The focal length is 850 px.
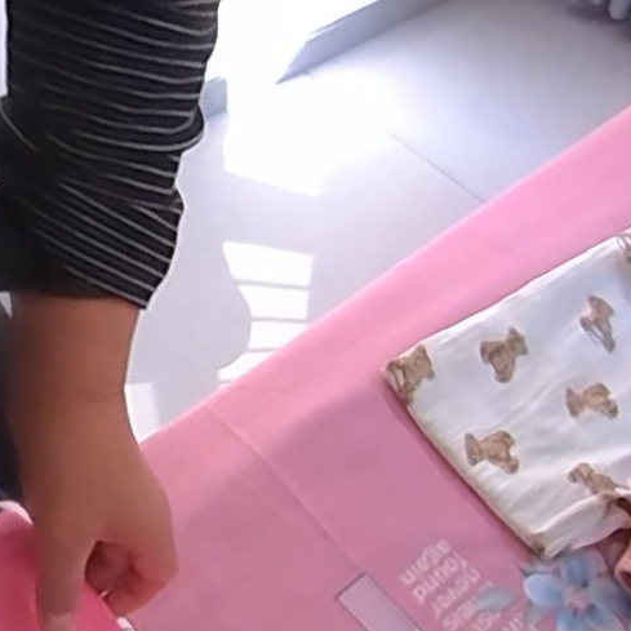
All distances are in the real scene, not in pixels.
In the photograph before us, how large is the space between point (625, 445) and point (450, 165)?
0.935m

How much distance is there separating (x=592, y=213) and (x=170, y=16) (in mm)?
392

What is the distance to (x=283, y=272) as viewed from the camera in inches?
73.60

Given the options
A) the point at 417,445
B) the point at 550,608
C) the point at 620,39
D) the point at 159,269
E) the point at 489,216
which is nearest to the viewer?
the point at 159,269

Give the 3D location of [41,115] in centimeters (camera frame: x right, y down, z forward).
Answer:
(-10.5, -7.7, 32.7)

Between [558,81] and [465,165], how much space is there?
24.6cm

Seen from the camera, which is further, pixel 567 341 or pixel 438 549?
pixel 567 341

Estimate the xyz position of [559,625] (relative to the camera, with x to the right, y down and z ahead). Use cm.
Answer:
(12.7, 16.1, 43.4)

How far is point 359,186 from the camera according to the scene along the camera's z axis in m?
1.713

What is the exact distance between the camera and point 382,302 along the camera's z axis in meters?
0.558

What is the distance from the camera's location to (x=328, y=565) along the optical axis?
0.449 meters

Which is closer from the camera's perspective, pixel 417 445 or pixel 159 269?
pixel 159 269

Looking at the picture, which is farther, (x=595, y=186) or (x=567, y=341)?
(x=595, y=186)

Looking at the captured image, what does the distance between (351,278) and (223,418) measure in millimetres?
1339

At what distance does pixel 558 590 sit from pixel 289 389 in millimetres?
189

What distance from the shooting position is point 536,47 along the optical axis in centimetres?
151.6

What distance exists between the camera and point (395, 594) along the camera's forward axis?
0.441 m

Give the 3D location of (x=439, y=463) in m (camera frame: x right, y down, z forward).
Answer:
(0.072, 0.086, 0.487)

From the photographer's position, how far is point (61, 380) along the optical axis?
0.338 metres

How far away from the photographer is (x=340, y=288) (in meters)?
1.877

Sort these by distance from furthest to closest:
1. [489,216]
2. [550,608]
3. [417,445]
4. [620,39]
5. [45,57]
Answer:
[620,39]
[489,216]
[417,445]
[550,608]
[45,57]

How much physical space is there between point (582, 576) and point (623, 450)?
3.21 inches

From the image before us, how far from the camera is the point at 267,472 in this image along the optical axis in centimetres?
47.6
